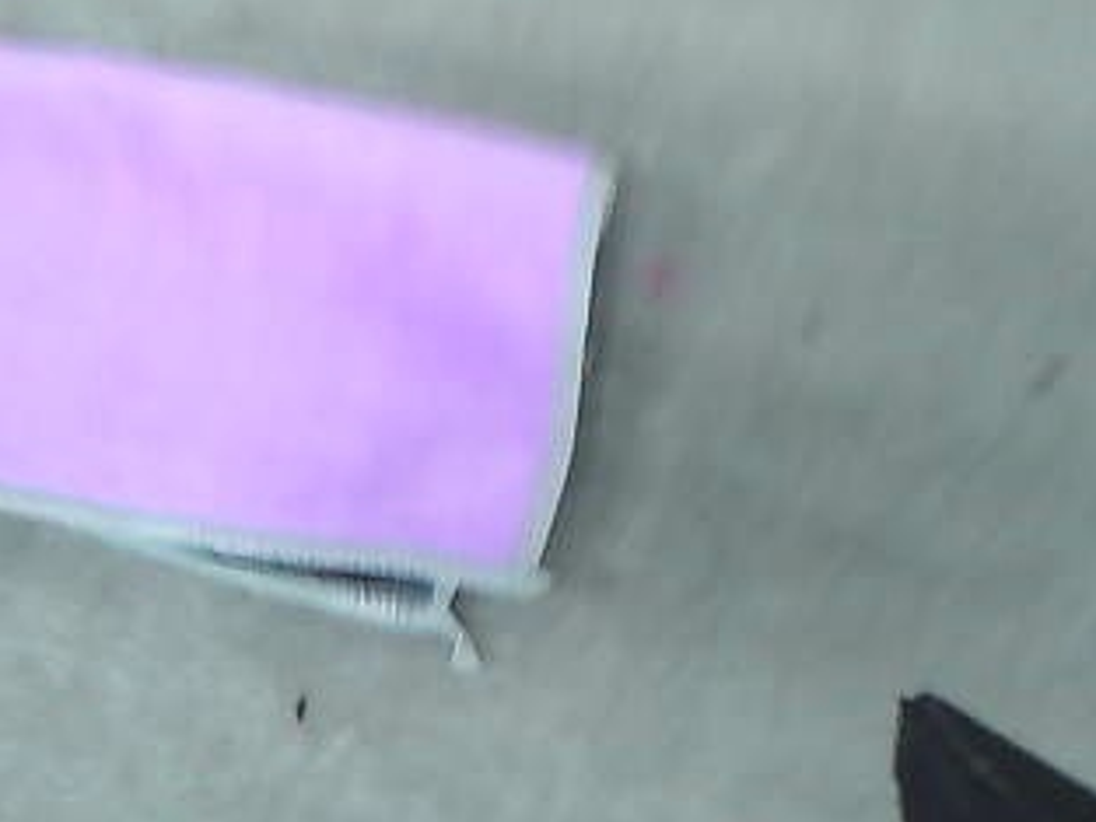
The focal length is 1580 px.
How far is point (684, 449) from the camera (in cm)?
37.1
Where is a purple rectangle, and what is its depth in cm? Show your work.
Pixel: (138, 295)
Endpoints: (73, 527), (207, 74)
Apparent size = √((207 - 73)² + (527 - 74)²) = 472 px
Real size ≈ 11.8 cm
Distance = focal length · real size / apparent size = 1580 · 11.8 / 472 = 39.5 cm
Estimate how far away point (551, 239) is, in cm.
37.4
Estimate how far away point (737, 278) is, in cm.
38.1
